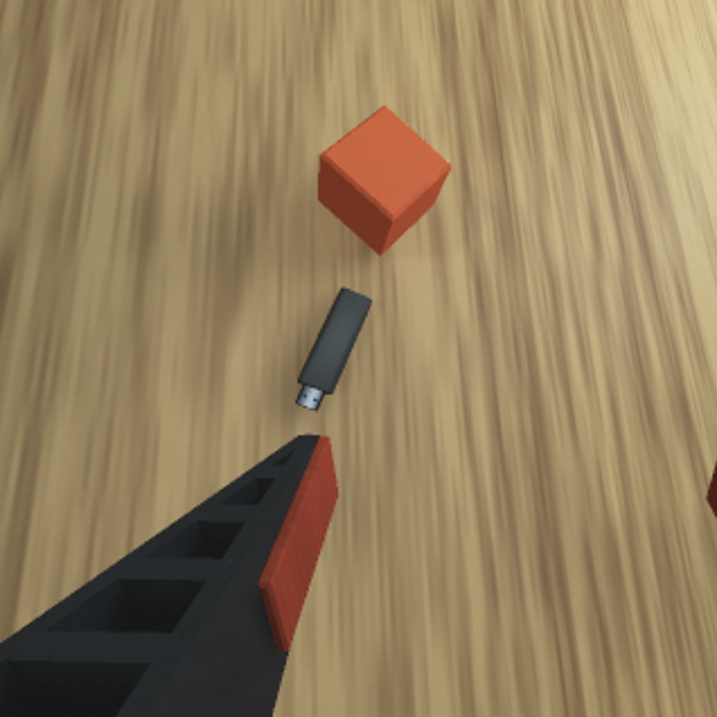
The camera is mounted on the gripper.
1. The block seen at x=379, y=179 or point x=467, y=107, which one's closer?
The block seen at x=379, y=179
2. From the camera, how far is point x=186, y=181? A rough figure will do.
19 cm
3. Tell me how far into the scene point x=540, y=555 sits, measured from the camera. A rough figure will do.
18 cm
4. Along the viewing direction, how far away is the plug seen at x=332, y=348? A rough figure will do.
18 cm
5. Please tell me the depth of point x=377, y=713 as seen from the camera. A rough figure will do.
16 cm
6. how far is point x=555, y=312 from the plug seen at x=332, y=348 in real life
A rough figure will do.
10 cm
